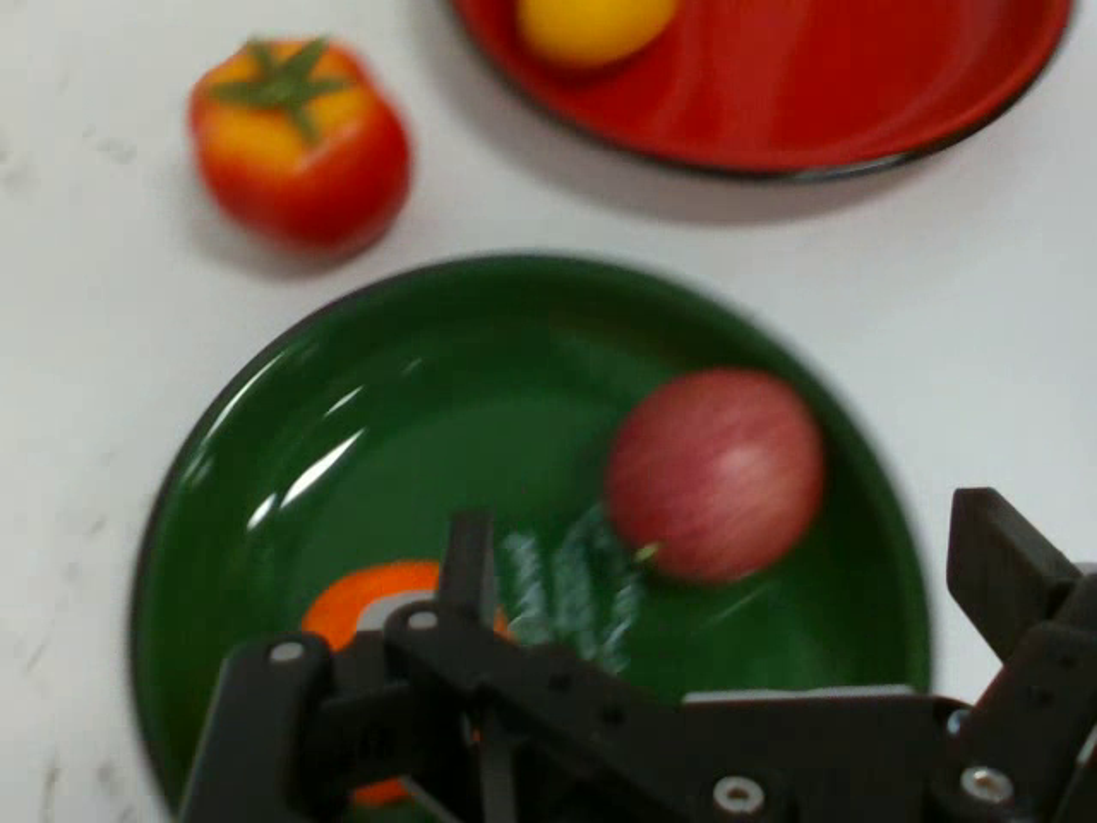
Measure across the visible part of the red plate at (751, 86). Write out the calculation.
True size ≈ 17.1 cm
Edge pixels: (520, 87), (1027, 87)
Size in pixels = 1027 - 520 = 507 px
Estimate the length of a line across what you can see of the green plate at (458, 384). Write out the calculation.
True size ≈ 20.8 cm
Edge pixels: (141, 560), (868, 447)
Size in pixels = sqrt((868 - 141)^2 + (560 - 447)^2) = 736 px
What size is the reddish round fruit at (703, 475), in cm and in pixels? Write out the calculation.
True size ≈ 6.2 cm
Edge pixels: (607, 475), (823, 475)
Size in pixels = 823 - 607 = 216 px
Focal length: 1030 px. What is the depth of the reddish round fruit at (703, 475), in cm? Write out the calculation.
Depth = focal length * true size / size in pixels = 1030 * 6.2 / 216 = 29.6 cm
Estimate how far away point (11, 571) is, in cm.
31.5
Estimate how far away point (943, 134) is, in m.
0.344
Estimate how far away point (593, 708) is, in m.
0.109
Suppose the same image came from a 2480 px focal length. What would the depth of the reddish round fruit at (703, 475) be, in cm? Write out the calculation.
Depth = focal length * true size / size in pixels = 2480 * 6.2 / 216 = 71.2 cm
